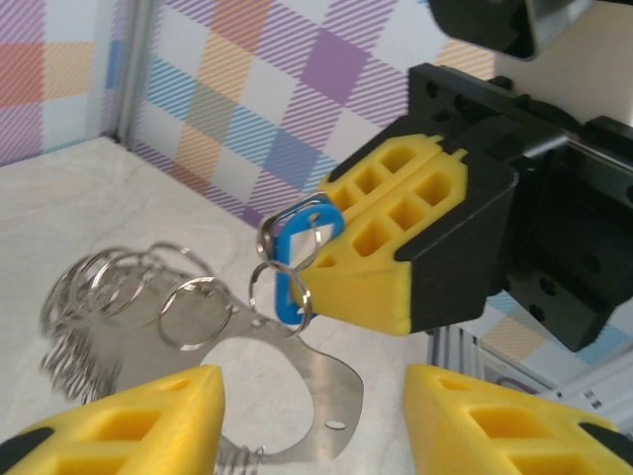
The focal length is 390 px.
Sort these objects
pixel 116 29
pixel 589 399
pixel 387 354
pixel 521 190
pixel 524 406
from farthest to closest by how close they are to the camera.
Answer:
1. pixel 116 29
2. pixel 387 354
3. pixel 589 399
4. pixel 521 190
5. pixel 524 406

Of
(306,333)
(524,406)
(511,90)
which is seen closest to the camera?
(524,406)

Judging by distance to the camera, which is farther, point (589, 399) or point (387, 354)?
point (387, 354)

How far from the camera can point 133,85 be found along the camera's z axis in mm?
716

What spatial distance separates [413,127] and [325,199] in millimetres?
45

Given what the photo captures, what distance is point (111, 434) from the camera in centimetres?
7.1

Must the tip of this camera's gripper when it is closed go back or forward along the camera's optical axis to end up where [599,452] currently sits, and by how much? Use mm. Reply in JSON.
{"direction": "back", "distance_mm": 36}

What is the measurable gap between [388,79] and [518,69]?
0.505m

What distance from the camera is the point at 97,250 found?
0.522 m

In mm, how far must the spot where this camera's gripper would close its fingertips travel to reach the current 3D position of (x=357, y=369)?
495

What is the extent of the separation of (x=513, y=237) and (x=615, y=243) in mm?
28

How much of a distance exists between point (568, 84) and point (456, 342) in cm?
66.2

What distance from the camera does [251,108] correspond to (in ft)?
2.257

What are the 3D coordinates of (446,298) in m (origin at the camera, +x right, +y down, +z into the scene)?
(0.042, 0.019, 0.121)

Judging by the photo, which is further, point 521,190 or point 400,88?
point 400,88

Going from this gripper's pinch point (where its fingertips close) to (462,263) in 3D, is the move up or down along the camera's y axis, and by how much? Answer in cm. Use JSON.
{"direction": "up", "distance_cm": 2.8}

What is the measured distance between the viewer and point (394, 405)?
537 mm

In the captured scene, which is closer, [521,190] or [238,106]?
[521,190]

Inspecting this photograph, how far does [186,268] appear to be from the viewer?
56.6cm

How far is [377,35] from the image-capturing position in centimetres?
57.3

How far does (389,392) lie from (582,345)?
46.3 cm

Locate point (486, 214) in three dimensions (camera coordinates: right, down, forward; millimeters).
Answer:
(46, -6, 102)

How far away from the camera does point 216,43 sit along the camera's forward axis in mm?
656

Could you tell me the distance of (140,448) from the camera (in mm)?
59

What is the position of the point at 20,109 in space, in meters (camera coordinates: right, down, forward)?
(-0.427, -0.190, 0.564)

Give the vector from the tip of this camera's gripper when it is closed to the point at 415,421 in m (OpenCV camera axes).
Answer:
(0.023, 0.006, -0.006)

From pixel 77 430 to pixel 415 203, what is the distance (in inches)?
3.68
